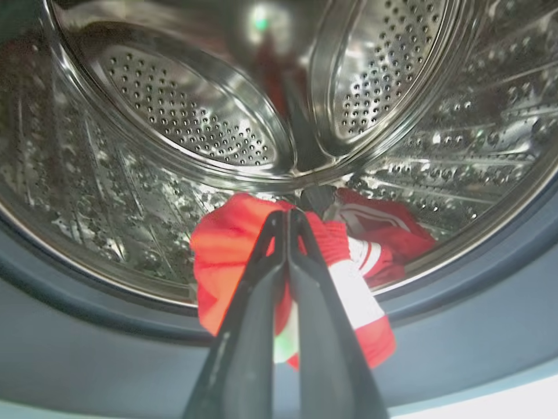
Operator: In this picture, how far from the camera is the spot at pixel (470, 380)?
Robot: 18.1 centimetres.
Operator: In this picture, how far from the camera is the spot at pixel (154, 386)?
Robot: 18.1 centimetres.
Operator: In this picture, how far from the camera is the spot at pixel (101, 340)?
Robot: 17.3 centimetres.
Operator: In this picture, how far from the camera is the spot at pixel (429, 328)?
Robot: 21.6 centimetres.
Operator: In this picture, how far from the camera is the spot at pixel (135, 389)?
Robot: 17.2 centimetres.
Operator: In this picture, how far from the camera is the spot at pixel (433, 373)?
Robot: 19.6 centimetres.
